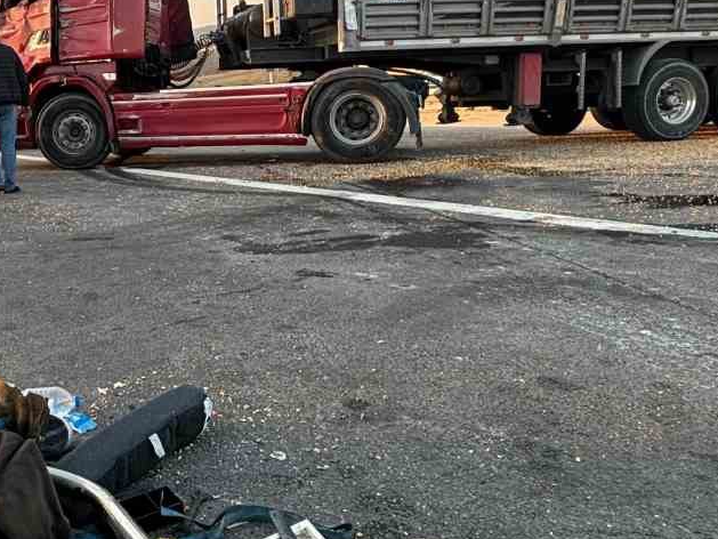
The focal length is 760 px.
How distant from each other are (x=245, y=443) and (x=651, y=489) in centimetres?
100

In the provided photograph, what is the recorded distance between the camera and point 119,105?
889cm

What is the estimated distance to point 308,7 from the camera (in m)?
8.34

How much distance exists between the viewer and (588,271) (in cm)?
416

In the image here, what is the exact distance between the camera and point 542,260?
4.37m

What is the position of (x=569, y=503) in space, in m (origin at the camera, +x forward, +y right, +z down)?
(2.08, 0.46, 0.54)

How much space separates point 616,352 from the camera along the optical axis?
3079 mm

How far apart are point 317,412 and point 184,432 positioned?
0.47 m

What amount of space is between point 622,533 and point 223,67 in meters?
9.49

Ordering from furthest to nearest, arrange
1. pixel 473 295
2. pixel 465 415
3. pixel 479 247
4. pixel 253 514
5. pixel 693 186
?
pixel 693 186
pixel 479 247
pixel 473 295
pixel 465 415
pixel 253 514

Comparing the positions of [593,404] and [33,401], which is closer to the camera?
[33,401]

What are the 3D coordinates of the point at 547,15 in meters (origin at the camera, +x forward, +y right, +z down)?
(9.29, 2.04, -2.93)

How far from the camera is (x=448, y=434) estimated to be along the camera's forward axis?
2.38 metres

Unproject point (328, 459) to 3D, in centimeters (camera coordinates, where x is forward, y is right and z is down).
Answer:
(219, -11, 51)

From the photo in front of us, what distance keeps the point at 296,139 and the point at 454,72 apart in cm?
218

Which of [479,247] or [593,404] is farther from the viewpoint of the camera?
[479,247]

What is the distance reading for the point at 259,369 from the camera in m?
2.78

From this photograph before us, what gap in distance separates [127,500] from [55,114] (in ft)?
26.7

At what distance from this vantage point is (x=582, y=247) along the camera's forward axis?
467 centimetres

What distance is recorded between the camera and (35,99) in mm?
8807

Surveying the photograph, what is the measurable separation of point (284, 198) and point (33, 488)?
5181 millimetres

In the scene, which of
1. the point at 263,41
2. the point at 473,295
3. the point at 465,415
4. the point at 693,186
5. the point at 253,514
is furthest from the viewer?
the point at 263,41

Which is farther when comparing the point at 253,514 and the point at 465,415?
the point at 465,415
